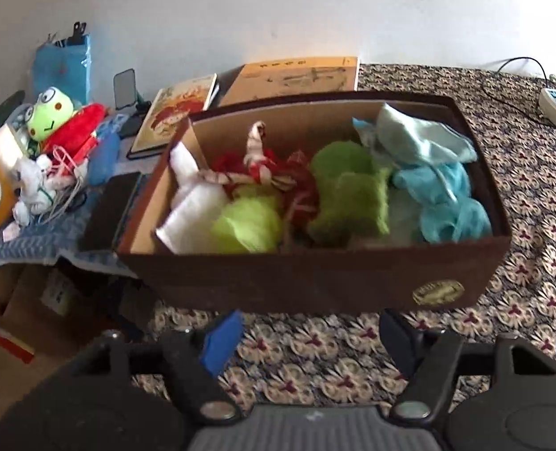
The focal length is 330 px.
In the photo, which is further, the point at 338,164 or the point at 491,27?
the point at 491,27

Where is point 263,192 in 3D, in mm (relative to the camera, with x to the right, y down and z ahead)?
(-14, -32, 320)

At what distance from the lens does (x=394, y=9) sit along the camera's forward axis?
52.3 cm

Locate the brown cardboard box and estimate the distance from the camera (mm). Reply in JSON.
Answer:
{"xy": [306, 275], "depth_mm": 243}

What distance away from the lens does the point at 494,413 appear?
48mm

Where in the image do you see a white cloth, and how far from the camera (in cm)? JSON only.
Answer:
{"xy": [193, 209], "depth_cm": 32.2}

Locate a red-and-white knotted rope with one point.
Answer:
[261, 165]

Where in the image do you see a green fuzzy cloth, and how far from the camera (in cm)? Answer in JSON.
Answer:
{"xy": [351, 204], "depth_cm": 24.8}

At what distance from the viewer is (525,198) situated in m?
0.334

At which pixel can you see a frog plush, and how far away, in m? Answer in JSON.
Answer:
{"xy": [51, 109], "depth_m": 0.607}

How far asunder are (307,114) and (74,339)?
1.247m

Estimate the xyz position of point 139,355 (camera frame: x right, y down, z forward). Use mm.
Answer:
(-42, 38, 87)

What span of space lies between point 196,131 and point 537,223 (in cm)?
43.7

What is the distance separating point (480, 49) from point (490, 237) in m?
0.575

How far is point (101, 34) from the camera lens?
65.7 centimetres

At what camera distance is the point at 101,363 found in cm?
7.9

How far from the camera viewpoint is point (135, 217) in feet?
0.975

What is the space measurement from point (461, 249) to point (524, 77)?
24.21 inches

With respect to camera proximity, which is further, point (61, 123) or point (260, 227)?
point (61, 123)

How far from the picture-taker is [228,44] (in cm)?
66.0

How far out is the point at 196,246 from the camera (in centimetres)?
32.2

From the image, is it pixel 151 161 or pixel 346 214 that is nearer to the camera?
pixel 346 214

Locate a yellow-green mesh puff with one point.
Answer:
[246, 227]
